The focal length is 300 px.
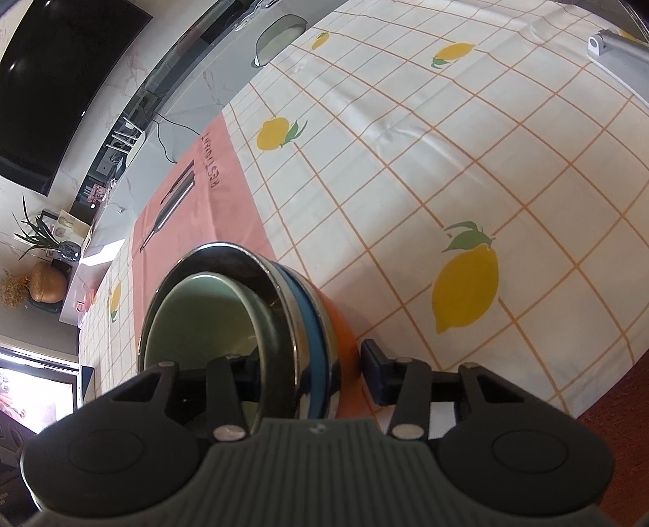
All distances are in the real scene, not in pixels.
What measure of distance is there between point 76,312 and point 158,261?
217.5cm

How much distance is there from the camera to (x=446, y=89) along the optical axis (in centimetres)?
19.6

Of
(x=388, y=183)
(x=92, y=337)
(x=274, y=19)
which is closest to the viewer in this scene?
(x=388, y=183)

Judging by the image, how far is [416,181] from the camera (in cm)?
19.2

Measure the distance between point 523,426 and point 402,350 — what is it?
4.57 inches

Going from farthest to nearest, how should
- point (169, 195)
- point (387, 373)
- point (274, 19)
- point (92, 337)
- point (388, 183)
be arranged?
point (274, 19), point (92, 337), point (169, 195), point (388, 183), point (387, 373)

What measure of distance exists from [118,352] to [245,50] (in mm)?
1262

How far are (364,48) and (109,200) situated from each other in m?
1.592

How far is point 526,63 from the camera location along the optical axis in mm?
155

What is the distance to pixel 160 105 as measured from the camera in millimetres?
1232

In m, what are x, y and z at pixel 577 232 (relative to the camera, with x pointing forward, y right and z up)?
(0.121, 0.142, 0.022)

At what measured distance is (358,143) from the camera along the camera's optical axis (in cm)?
23.3

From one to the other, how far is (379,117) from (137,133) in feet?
5.143

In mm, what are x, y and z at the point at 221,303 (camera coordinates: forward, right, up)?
(152, -51, -16)

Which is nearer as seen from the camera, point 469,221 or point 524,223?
point 524,223

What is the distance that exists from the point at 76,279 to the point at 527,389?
2.292 meters

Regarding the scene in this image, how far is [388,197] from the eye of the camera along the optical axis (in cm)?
20.2

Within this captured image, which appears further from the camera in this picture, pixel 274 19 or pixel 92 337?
pixel 274 19

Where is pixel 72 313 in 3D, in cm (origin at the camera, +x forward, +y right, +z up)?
(177.8, -192.2, -31.1)

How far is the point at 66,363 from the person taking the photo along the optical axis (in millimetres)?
1821

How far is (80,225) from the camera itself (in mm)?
1500

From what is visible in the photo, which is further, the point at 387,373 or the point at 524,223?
the point at 524,223

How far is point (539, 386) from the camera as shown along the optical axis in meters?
0.115
